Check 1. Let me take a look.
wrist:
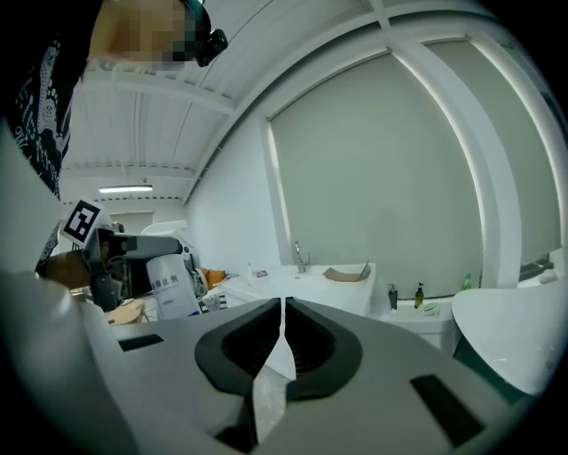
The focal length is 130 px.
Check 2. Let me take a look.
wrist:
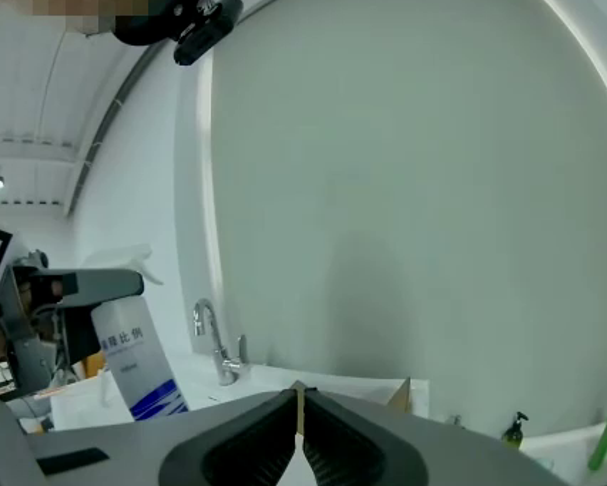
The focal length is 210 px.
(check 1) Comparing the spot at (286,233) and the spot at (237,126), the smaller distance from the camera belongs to the spot at (286,233).
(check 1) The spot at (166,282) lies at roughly 15 cm from the camera.
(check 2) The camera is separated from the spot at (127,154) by 115 cm.
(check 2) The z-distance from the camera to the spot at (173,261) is 78 cm.
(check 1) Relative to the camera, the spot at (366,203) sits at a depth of 90 cm.
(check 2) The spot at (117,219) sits 117 cm from the camera.
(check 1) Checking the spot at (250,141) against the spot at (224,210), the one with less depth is the spot at (250,141).
